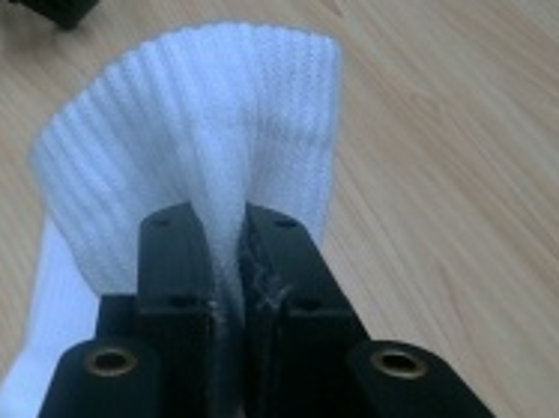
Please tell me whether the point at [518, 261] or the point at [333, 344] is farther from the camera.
The point at [518, 261]
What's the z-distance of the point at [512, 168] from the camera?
Around 14.0in
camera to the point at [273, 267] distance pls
Around 3.5in
